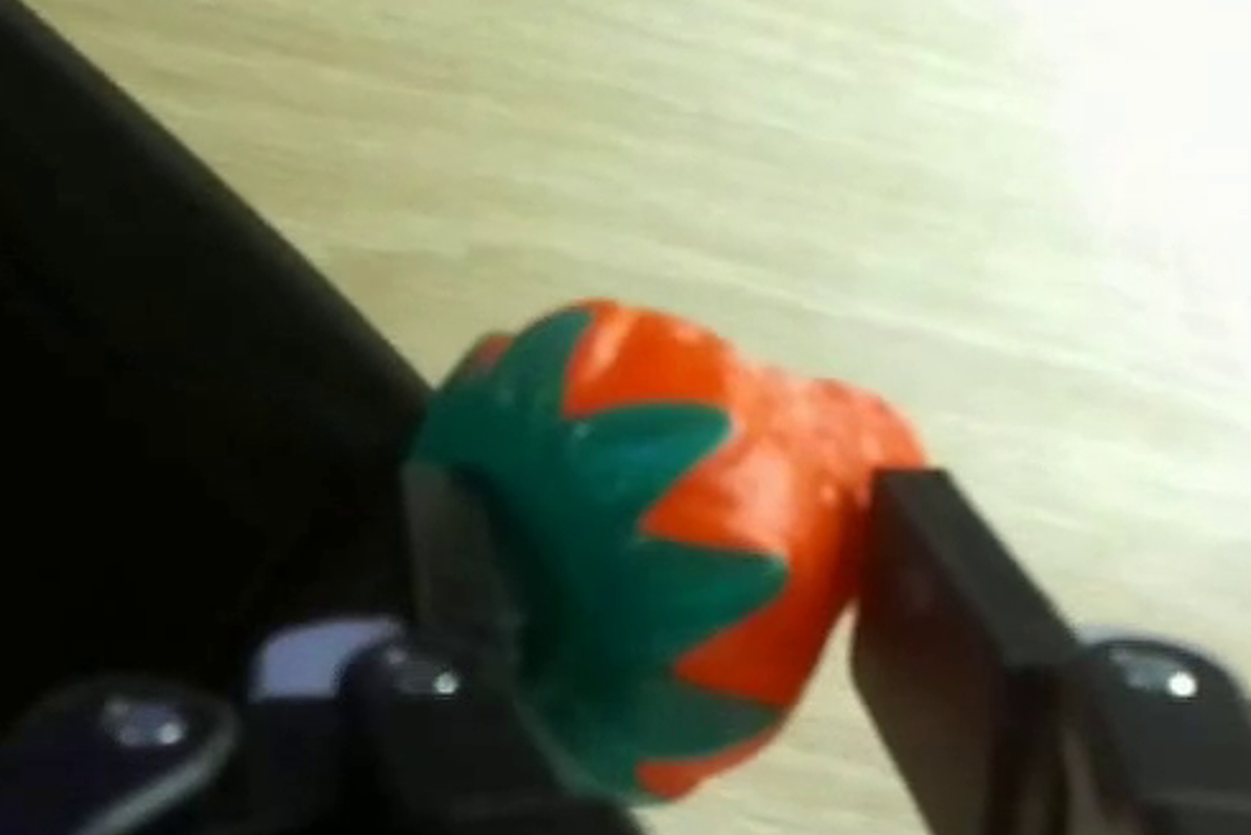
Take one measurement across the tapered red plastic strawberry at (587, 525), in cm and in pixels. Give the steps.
True size ~ 4.0 cm
Endpoints: (414, 442), (826, 640)
Apparent size = sqrt((826 - 414)**2 + (640 - 442)**2) = 457 px
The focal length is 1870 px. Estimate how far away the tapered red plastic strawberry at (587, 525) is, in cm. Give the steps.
Distance = focal length * true size / apparent size = 1870 * 4.0 / 457 = 16.4 cm
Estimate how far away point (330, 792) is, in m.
0.121
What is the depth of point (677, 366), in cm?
16.1
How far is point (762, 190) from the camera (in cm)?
28.4
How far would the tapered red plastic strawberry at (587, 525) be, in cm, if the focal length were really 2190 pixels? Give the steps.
Distance = focal length * true size / apparent size = 2190 * 4.0 / 457 = 19.2 cm
